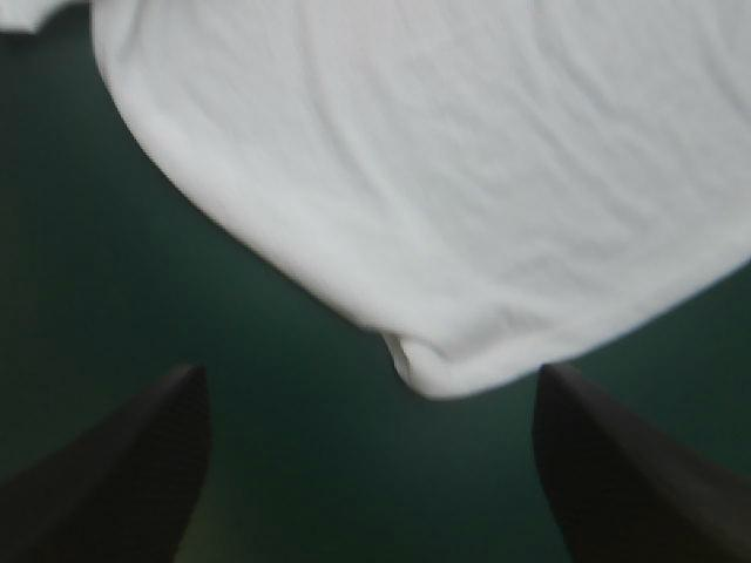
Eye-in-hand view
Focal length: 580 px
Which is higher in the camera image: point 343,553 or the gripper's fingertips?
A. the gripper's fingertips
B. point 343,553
A
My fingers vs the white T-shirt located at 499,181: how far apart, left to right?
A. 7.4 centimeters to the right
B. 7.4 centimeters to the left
A
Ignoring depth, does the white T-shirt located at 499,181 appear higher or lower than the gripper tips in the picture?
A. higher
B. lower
A
